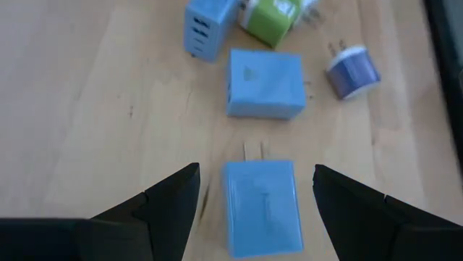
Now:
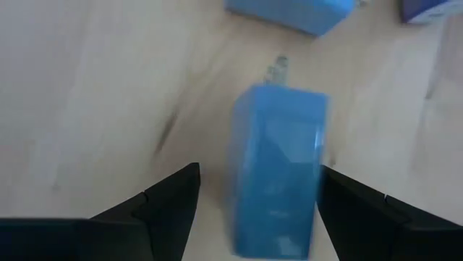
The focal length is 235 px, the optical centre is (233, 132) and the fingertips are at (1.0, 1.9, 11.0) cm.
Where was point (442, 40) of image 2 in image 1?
[369, 105]
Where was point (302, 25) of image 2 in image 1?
[278, 116]
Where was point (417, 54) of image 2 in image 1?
[356, 117]
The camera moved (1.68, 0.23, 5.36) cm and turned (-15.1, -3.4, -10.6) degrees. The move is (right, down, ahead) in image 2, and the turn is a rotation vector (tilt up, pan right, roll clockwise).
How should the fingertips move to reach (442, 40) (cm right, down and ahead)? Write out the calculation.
Same point in image 1: (369, 105)
Lens distortion: small
Without the rotation = (369, 105) rotated by (15.1, 3.4, 10.6) degrees = (405, 67)
Disparity in x = 405 - 442 = -37 px
Pixels from centre = 405 - 233 = 172 px
Depth = (focal length * move right - pixels from centre * move ahead) / disparity = (235 * 1.68 - 172 * 5.36) / (-37) = (394.8 - 921.92) / (-37) = -527.12 / (-37) = 14.2 cm
Right of the camera: about 12.8 cm
Down from the camera: about -5.7 cm
From the fingertips = (right, down, depth) - fingertips = (12.8, -5.7, 14.2) - (1.0, 1.9, 11.0) = (11.8, -7.6, 3.2) cm
Between the fingers? no
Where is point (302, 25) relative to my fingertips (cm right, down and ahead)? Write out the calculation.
Same point in image 1: (278, 116)
Lens distortion: small
Without the rotation = (278, 116) rotated by (15.1, 3.4, 10.6) degrees = (304, 62)
Disparity in y = 62 - 25 = 37 px
Pixels from centre = 62 - 132 = -70 px
Depth = (focal length * move down - pixels from centre * move ahead) / disparity = (235 * 0.23 - (-70) * 5.36) / 37 = (54.05 - (-375.2)) / 37 = 429.25 / 37 = 11.6 cm
Right of the camera = (x - centre x) * depth / focal length = (302 - 233) * 11.6 / 235 = 3.4 cm
Down from the camera = (y - centre y) * depth / focal length = (25 - 132) * 11.6 / 235 = -5.3 cm
From the fingertips = (right, down, depth) - fingertips = (3.4, -5.3, 11.6) - (1.0, 1.9, 11.0) = (2.4, -7.2, 0.6) cm
Between the fingers? no
